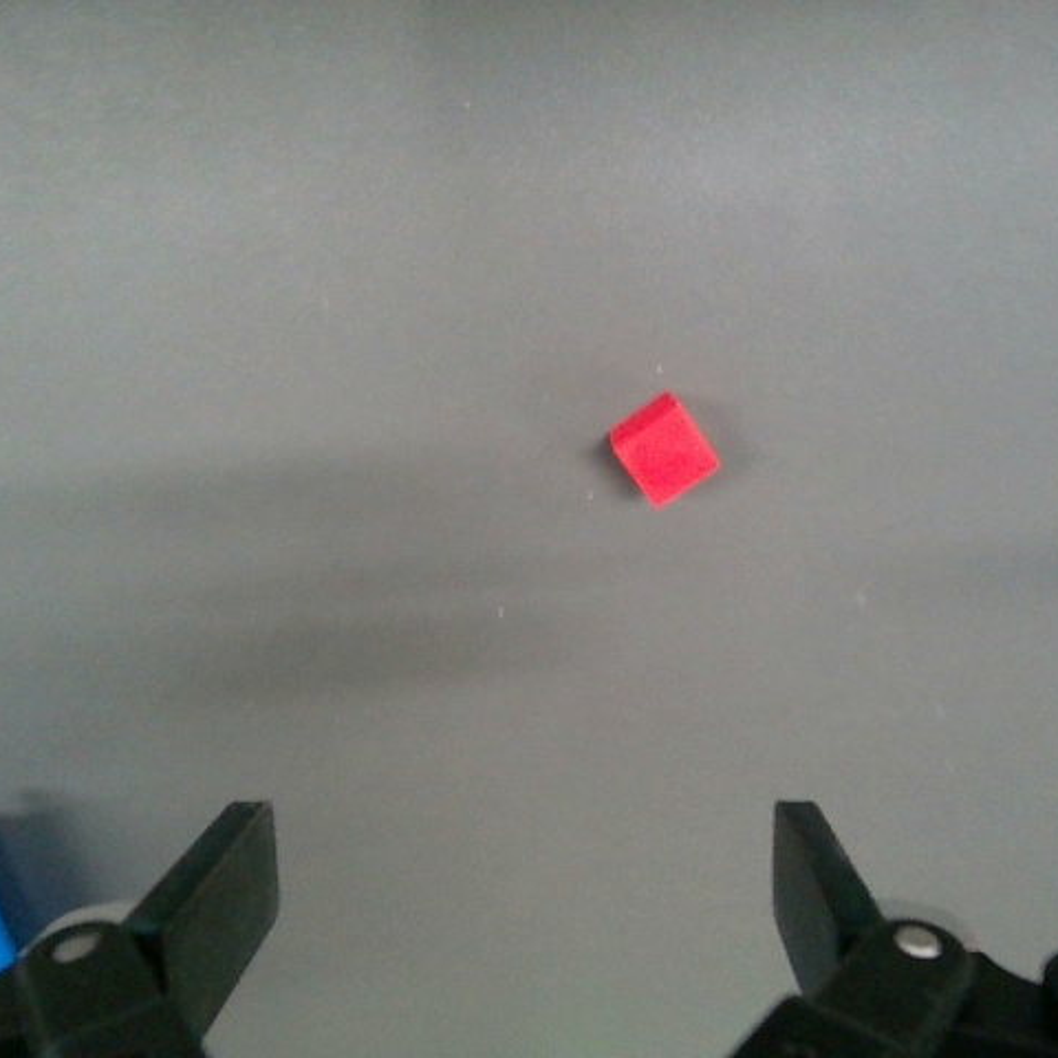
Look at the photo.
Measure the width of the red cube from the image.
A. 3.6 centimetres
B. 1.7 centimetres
A

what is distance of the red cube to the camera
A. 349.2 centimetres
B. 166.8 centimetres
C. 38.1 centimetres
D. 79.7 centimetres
C

